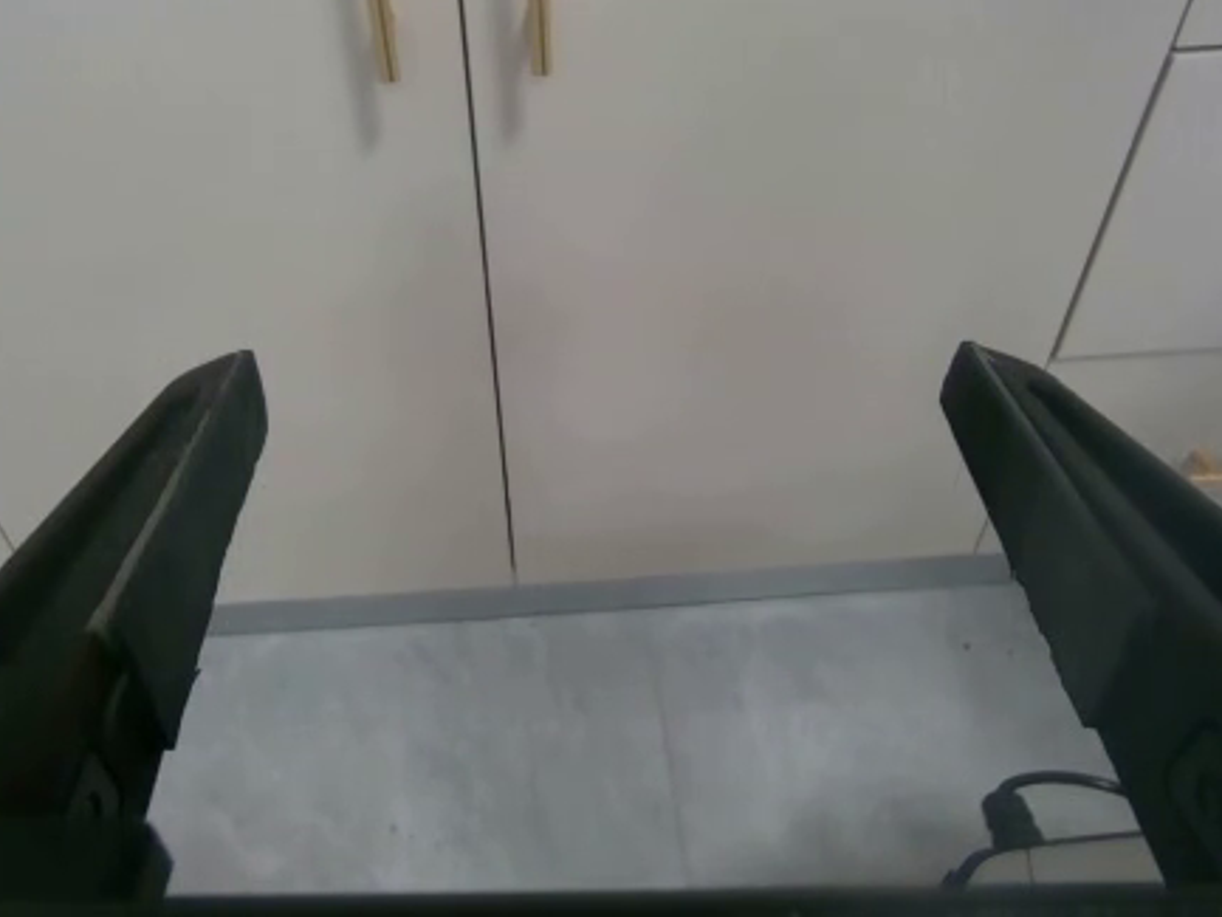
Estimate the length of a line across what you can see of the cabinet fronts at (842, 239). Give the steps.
Real span ~ 40.6 cm
Endpoints: (489, 239), (1090, 239)
Span in pixels = 1090 - 489 = 601 px
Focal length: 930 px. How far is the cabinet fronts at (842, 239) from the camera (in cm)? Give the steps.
Depth = focal length * real span / span in pixels = 930 * 40.6 / 601 = 62.8 cm
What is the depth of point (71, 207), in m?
0.563
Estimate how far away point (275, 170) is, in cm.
55.6
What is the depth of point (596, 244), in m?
0.602
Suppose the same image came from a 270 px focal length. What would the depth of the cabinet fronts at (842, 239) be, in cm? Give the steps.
Depth = focal length * real span / span in pixels = 270 * 40.6 / 601 = 18.2 cm
